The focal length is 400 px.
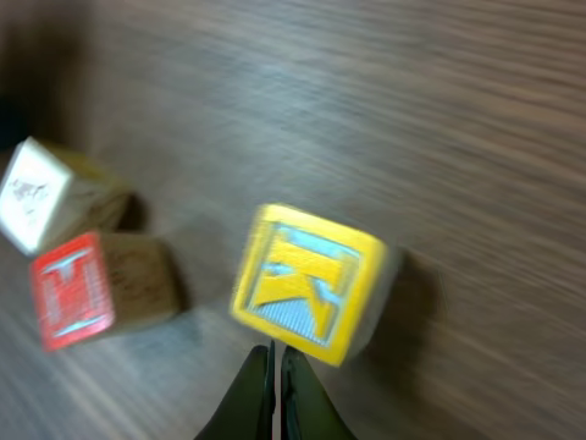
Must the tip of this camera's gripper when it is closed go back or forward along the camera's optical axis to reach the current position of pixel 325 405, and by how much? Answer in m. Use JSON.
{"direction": "back", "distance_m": 0.030}

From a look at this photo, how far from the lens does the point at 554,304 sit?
97mm

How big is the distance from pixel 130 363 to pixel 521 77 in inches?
6.13

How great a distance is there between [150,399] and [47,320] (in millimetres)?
46

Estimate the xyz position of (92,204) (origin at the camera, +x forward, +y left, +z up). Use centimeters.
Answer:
(13.6, 7.1, 0.5)

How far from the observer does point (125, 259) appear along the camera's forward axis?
0.12 meters

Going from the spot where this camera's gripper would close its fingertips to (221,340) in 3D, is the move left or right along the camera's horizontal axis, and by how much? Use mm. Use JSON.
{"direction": "left", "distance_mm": 20}

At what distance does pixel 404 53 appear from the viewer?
0.12 m

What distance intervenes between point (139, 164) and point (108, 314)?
6.3cm

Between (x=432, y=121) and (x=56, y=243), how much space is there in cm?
12.6

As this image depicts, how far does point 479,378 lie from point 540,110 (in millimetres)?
70

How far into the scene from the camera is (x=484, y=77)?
10.8 centimetres

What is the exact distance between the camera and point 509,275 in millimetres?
101

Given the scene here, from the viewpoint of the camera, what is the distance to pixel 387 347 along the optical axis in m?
0.11

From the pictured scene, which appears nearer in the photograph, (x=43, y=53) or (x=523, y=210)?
(x=523, y=210)

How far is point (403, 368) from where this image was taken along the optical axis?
10.9 centimetres

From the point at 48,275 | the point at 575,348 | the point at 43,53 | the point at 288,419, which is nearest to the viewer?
the point at 288,419

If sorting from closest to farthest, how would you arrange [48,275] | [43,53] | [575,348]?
[575,348] → [48,275] → [43,53]

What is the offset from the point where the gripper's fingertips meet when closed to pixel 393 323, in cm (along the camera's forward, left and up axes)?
(1.6, -3.2, 0.6)

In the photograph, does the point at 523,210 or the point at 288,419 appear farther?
the point at 523,210

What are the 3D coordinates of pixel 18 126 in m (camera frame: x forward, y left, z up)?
(0.168, 0.121, 0.041)

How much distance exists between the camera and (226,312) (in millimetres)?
131

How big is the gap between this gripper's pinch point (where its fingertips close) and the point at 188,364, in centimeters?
5.3

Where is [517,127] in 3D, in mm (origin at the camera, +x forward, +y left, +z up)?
(104, -58, 24)

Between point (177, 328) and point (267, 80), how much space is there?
9.1 cm

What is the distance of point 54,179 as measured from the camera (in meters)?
0.13

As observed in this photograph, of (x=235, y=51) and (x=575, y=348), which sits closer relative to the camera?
(x=575, y=348)
